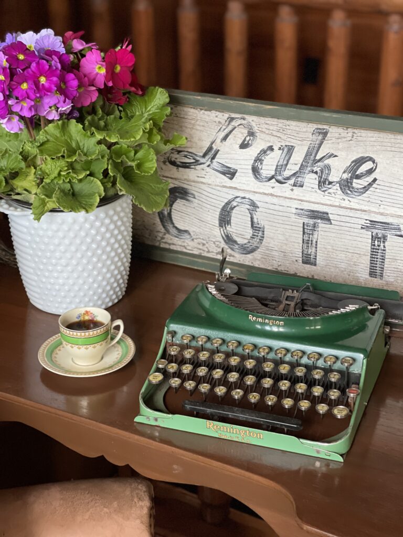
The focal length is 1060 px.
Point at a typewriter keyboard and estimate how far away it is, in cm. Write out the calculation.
Pixel: (258, 385)
Endpoints: (156, 369), (354, 401)
Apparent size = √((354 - 156)² + (401 - 369)²) = 201 px
Physical size ≈ 24.1 cm
Distance from the camera = focal length · physical size / apparent size = 1060 · 24.1 / 201 = 127.1 cm
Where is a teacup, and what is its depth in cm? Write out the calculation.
Pixel: (87, 334)
Endpoints: (63, 344), (122, 320)
Apparent size = √((122 - 63)² + (344 - 320)²) = 64 px
Physical size ≈ 8.0 cm
Distance from the camera = focal length · physical size / apparent size = 1060 · 8.0 / 64 = 132.5 cm
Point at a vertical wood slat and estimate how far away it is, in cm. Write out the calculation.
Pixel: (337, 60)
Endpoints: (335, 109), (339, 9)
Apparent size = √((339 - 335)² + (109 - 9)²) = 100 px
Physical size ≈ 20.8 cm
Distance from the camera = focal length · physical size / apparent size = 1060 · 20.8 / 100 = 220.5 cm
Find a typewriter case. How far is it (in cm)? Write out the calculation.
Pixel: (276, 333)
Endpoints: (146, 383), (399, 320)
Apparent size = √((399 - 146)² + (383 - 320)²) = 261 px
Physical size ≈ 32.0 cm
Distance from the camera = focal length · physical size / apparent size = 1060 · 32.0 / 261 = 130.0 cm
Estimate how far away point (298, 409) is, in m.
1.252
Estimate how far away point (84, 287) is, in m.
1.431
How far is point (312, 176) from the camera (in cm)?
145.5
